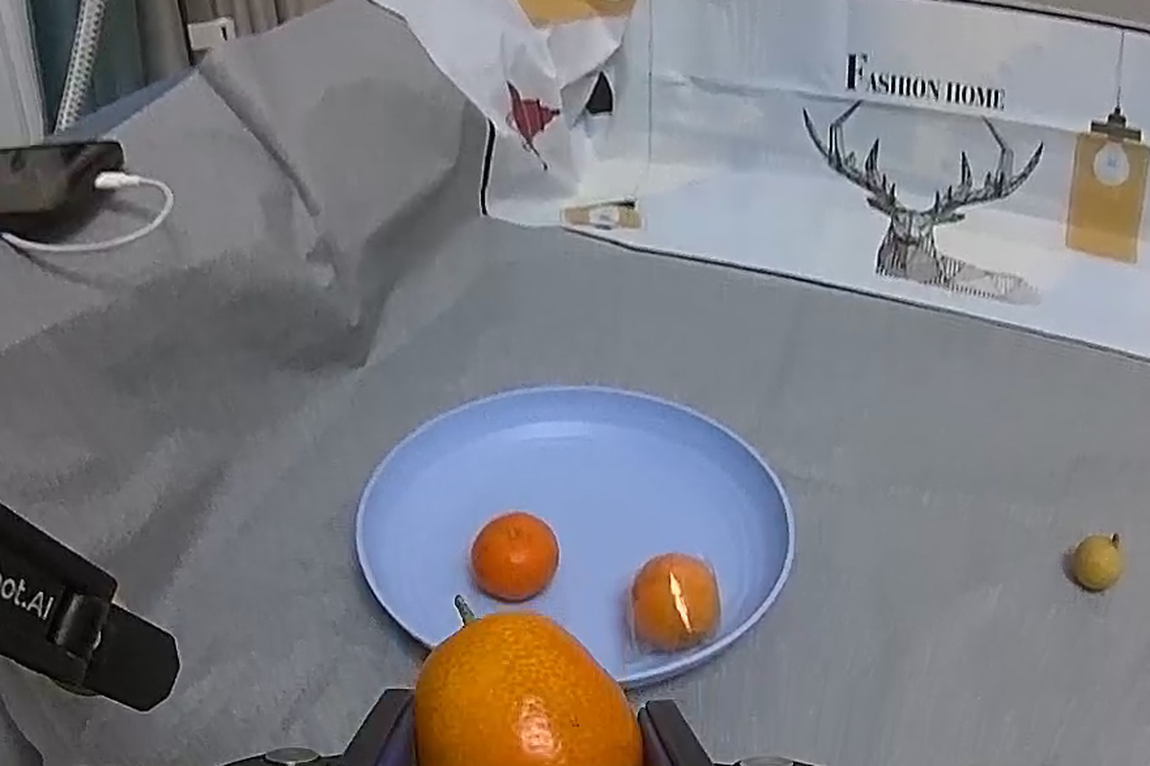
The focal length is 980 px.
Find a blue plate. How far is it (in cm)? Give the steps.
Position in the image: (631, 476)
Edge pixels: (367, 483), (787, 573)
Apparent size = √((787 - 367)² + (573 - 483)²) = 430 px
Real size ≈ 19.7 cm
Depth = focal length · real size / apparent size = 980 · 19.7 / 430 = 44.9 cm
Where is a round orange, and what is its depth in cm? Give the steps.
Position in the image: (515, 552)
Edge pixels: (471, 557), (558, 557)
Apparent size = 558 - 471 = 87 px
Real size ≈ 3.8 cm
Depth = focal length · real size / apparent size = 980 · 3.8 / 87 = 42.8 cm
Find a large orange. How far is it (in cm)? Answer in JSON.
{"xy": [529, 747], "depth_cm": 12.0}
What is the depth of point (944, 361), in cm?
57.1
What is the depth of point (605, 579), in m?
0.433
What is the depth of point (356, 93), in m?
0.552
